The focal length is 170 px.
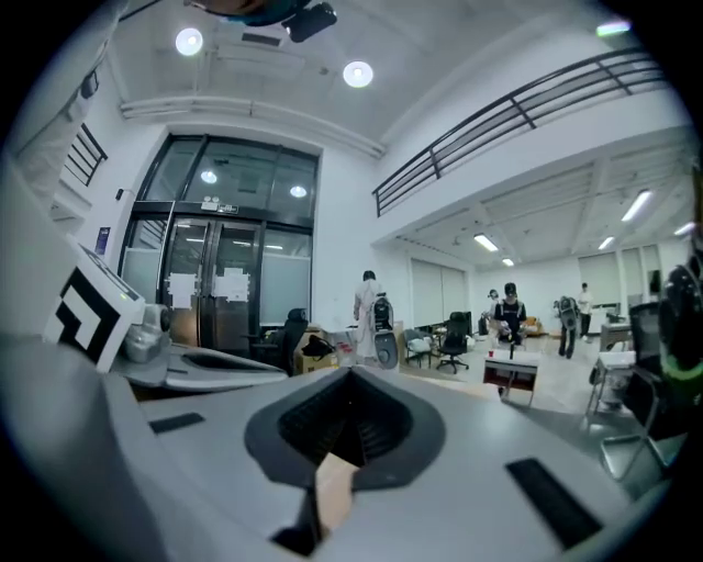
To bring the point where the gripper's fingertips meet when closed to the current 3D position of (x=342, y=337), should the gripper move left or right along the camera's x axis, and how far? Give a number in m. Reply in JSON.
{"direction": "left", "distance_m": 0.147}

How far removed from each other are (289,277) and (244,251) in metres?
0.89

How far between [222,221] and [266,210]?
78.7cm

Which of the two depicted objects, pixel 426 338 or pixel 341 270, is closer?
pixel 341 270

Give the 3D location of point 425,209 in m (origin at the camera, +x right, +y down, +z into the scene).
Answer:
(1.068, -1.109, 2.202)

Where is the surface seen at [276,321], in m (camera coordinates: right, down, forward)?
(-1.311, 0.627, 2.658)

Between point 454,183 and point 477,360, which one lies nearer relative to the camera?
point 454,183

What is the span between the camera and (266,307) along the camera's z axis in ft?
8.54

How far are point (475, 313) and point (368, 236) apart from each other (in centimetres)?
491.2

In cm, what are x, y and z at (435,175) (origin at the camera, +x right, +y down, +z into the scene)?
(131.7, -174.9, 220.6)

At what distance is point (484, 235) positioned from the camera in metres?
2.55

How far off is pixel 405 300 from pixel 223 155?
16.463 ft

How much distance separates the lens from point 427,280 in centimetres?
446.1

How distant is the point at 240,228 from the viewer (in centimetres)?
244.4

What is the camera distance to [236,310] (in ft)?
7.66

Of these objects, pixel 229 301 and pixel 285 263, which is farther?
pixel 285 263

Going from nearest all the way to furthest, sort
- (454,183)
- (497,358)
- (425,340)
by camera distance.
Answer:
(497,358)
(454,183)
(425,340)

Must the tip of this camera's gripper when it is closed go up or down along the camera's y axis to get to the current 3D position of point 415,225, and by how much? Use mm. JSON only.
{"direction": "up", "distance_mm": 1033}

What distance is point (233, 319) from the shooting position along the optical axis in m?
2.29

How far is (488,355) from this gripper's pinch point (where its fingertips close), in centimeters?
217.7

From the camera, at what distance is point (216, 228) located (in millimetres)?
2224

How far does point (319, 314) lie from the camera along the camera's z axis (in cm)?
273.8

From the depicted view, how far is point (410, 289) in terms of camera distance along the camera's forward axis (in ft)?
12.39

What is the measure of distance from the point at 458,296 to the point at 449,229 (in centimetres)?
319.4

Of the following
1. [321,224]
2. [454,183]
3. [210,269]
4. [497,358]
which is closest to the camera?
[497,358]

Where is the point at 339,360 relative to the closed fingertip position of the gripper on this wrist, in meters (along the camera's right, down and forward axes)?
(-0.161, 0.934, 1.928)

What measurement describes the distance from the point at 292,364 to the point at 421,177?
11.207 ft
